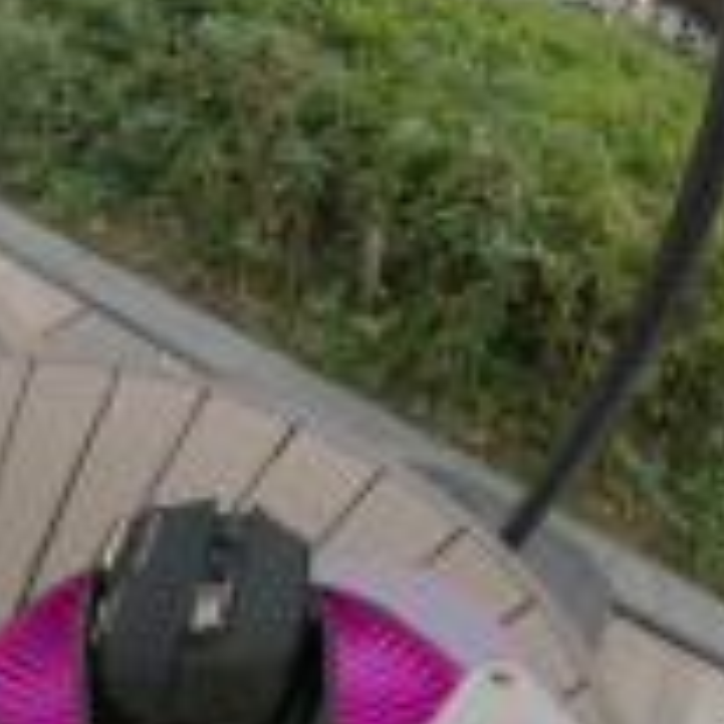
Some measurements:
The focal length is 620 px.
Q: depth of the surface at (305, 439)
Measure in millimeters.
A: 449 millimeters.
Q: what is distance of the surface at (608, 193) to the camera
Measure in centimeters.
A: 129.7 centimeters.
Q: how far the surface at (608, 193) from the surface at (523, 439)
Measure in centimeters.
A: 64.1 centimeters.
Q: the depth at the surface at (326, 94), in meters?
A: 1.623 meters.
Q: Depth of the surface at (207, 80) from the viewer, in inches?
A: 69.0 inches.
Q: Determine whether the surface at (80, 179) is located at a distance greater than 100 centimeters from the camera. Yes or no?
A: Yes.
